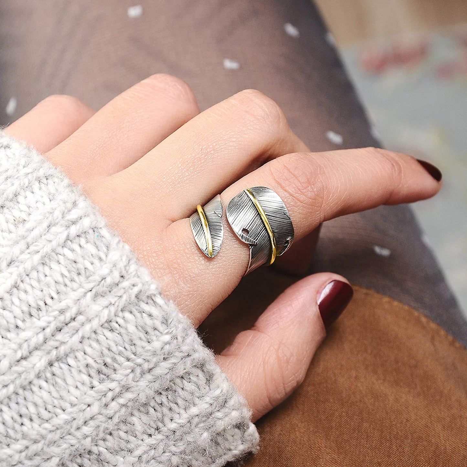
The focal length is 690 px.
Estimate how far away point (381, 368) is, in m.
0.18
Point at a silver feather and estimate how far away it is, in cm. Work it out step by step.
Location: (256, 226)
Opposite edges: (249, 189), (268, 257)
Size in the image = √((268 - 249)² + (257 - 189)²) = 71 px
Physical size ≈ 1.7 cm
Distance from the camera = focal length × physical size / size in the image = 690 × 1.7 / 71 = 16.5 cm
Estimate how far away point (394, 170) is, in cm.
18.9
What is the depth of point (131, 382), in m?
0.15
